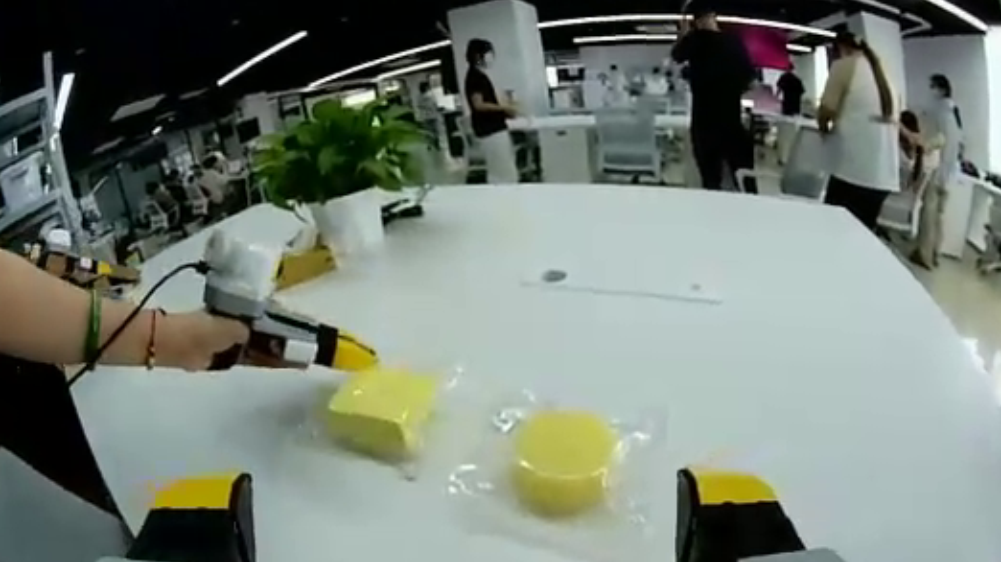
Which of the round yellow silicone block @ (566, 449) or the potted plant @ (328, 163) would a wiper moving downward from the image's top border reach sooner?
The potted plant
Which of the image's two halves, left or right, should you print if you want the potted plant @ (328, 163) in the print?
Left
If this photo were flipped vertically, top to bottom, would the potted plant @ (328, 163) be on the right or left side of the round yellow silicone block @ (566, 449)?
Left
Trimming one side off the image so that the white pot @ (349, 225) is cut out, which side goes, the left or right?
Left
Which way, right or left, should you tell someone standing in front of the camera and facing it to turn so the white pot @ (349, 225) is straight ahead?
Right
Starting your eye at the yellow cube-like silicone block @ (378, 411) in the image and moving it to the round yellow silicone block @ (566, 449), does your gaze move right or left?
Right
